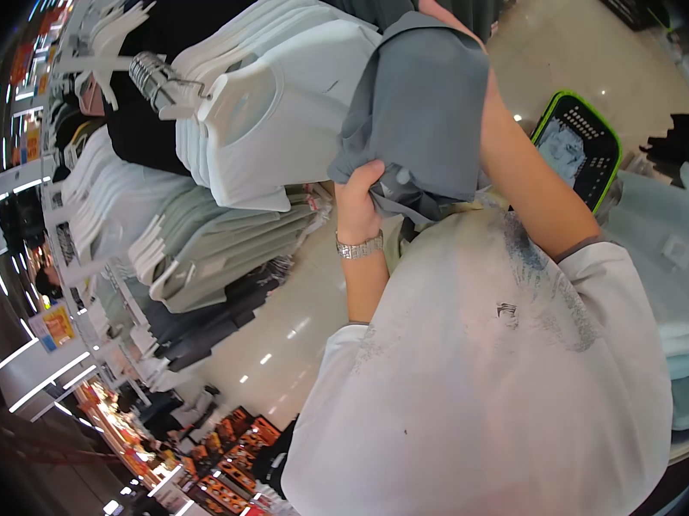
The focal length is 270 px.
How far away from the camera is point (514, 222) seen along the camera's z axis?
291 mm

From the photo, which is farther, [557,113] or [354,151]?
[557,113]

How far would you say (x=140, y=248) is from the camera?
0.562 meters

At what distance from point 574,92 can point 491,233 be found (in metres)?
0.932

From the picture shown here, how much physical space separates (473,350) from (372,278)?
0.637 ft

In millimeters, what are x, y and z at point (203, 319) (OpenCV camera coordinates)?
(-565, 244, 927)

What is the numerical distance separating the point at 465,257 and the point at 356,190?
0.143 meters

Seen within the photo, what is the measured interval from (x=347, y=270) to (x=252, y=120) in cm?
31.1

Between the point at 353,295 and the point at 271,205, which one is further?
the point at 271,205

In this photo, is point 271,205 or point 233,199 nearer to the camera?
point 233,199

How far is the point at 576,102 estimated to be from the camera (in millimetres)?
572

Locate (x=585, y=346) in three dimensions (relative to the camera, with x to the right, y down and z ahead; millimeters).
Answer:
(202, 75, 143)

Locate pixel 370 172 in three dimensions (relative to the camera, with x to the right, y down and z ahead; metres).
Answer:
(0.026, -0.085, 0.250)

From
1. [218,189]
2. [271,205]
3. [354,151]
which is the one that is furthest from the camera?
[271,205]

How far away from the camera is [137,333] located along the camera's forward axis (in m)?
0.841

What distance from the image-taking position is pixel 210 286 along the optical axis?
2.775ft

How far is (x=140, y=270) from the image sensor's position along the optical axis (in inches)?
21.74

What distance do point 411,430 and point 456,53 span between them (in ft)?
0.908

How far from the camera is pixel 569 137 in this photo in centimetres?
74.8

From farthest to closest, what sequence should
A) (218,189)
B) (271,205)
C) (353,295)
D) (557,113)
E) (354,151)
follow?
(557,113), (271,205), (218,189), (353,295), (354,151)

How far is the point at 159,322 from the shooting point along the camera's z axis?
815 mm

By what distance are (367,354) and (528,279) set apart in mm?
201

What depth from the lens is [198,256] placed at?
2.124ft
